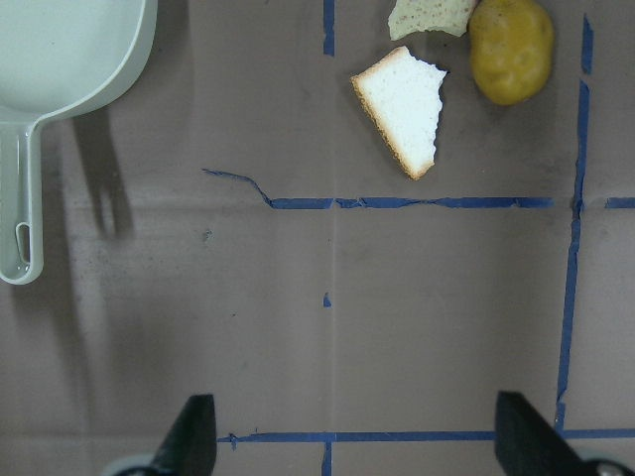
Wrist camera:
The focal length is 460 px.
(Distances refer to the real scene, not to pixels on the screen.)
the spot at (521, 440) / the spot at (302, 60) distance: 37.2 cm
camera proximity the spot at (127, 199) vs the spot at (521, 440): the spot at (521, 440)
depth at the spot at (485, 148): 43.3 cm
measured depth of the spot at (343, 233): 44.4 cm
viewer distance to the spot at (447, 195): 44.0 cm
